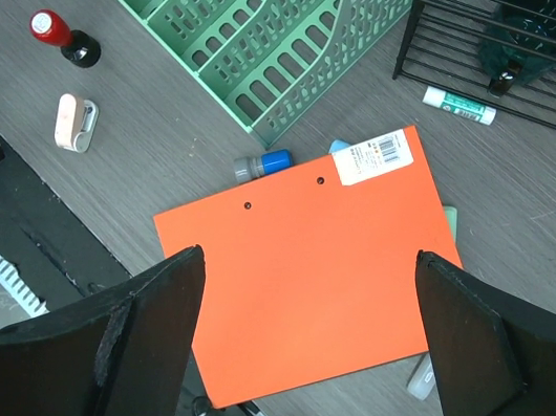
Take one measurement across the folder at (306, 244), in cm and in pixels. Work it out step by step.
True size ≈ 23.1 cm
Edges: (282, 172), (348, 372)
Size in pixels = √((348 - 282)² + (372 - 172)²) = 211 px
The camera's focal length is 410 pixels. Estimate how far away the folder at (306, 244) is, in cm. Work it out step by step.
Depth = focal length × true size / size in pixels = 410 × 23.1 / 211 = 44.9 cm
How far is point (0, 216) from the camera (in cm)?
51.5
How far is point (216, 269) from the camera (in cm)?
46.6
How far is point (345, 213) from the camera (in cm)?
44.6
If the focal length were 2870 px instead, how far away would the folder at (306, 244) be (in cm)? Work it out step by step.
Depth = focal length × true size / size in pixels = 2870 × 23.1 / 211 = 314.2 cm
